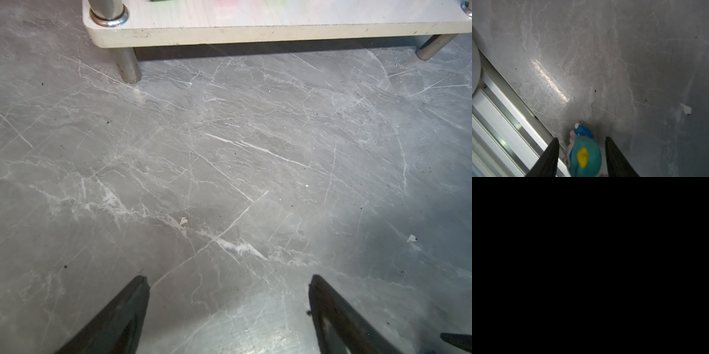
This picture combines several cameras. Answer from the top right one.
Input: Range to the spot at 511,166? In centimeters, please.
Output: About 11.5cm
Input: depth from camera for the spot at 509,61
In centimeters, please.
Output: About 9.7cm
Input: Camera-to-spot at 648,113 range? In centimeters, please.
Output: About 10.6cm
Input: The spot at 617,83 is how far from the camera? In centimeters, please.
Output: About 10.2cm
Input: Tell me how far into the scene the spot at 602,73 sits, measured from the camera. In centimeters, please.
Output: About 10.0cm
